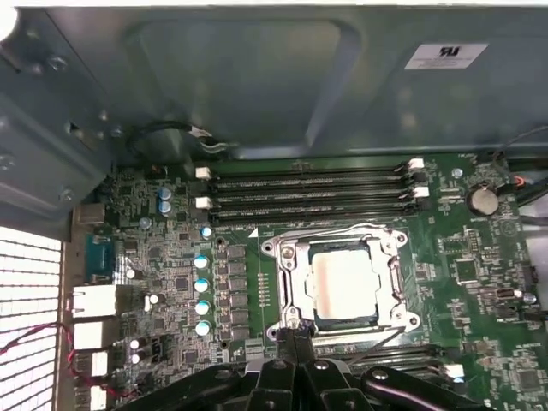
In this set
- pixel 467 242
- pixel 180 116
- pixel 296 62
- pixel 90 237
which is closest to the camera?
pixel 296 62

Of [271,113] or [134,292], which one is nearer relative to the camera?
[271,113]

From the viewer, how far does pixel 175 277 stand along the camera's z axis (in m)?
0.226

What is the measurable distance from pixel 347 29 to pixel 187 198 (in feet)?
0.501

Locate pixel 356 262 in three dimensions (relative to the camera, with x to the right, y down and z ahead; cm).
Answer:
(5.6, 3.5, 22.9)

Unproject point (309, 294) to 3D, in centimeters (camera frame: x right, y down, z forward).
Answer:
(2.4, 5.5, 22.3)

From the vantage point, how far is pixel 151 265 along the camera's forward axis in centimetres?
22.6

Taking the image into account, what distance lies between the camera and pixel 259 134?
216 millimetres

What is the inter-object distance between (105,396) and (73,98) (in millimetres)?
163

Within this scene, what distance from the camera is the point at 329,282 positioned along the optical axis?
225mm

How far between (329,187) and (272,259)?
0.217 ft

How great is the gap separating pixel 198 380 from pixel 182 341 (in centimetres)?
12.8

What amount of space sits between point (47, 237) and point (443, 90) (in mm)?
220

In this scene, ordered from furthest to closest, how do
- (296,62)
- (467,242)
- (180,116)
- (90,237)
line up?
1. (467,242)
2. (90,237)
3. (180,116)
4. (296,62)

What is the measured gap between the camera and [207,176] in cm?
22.5

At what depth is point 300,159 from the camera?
251 mm

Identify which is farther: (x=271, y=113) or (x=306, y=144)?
(x=306, y=144)

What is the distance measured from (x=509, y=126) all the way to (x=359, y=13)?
0.541 feet

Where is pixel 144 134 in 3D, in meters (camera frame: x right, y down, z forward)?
(-0.072, -0.042, 0.190)

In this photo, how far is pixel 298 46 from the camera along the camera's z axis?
138 mm

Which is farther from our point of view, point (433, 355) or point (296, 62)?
point (433, 355)

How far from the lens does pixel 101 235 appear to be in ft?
0.735

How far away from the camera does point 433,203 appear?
0.252m
